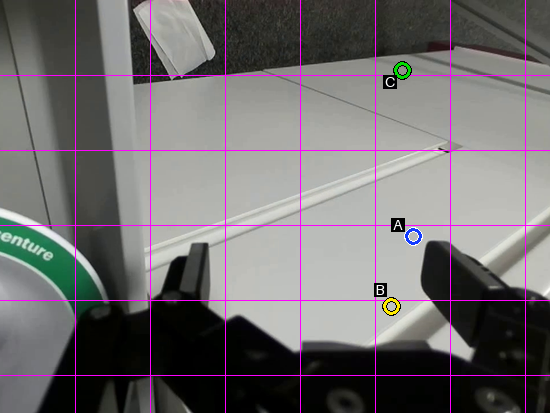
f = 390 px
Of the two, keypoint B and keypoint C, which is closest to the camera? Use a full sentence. In this photo, of keypoint B and keypoint C, the one closer to the camera is keypoint B.
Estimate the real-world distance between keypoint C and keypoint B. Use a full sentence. As the crow flies, keypoint C to keypoint B is 1015 mm.
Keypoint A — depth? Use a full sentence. The image puts keypoint A at a depth of 458 mm.
